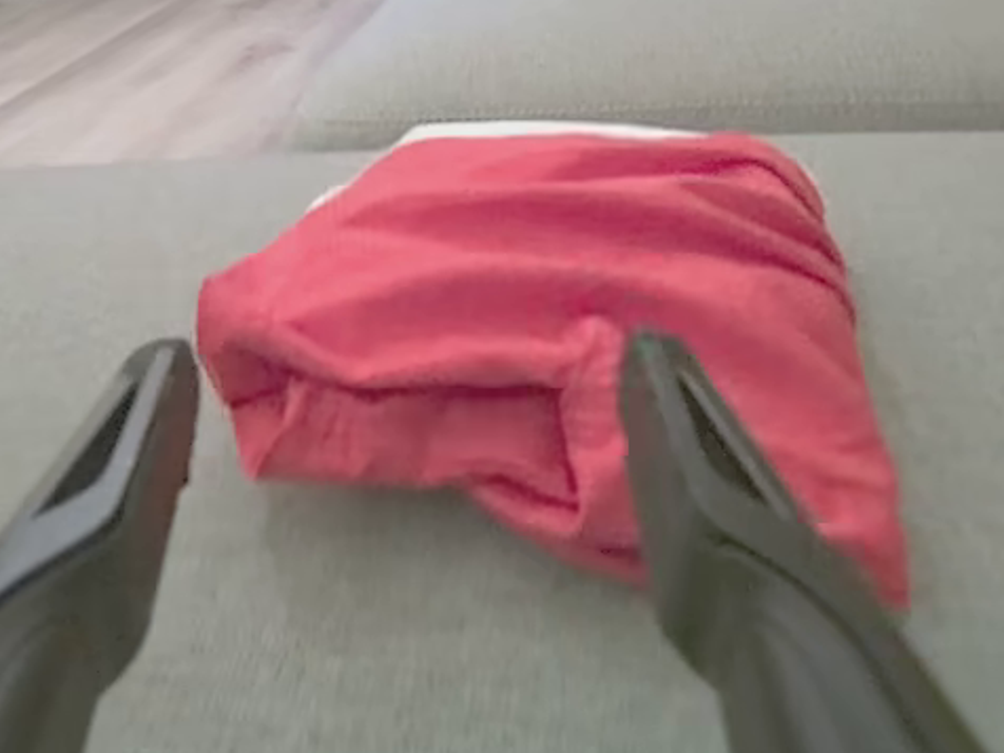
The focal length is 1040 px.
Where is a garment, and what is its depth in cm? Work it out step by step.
Pixel: (416, 336)
Endpoints: (198, 305), (861, 374)
Span in pixels = √((861 - 198)² + (374 - 305)²) = 667 px
Actual span ≈ 16.0 cm
Depth = focal length × actual span / span in pixels = 1040 × 16.0 / 667 = 24.9 cm
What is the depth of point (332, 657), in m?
0.227
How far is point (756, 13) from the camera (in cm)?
70.1
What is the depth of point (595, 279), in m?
0.248
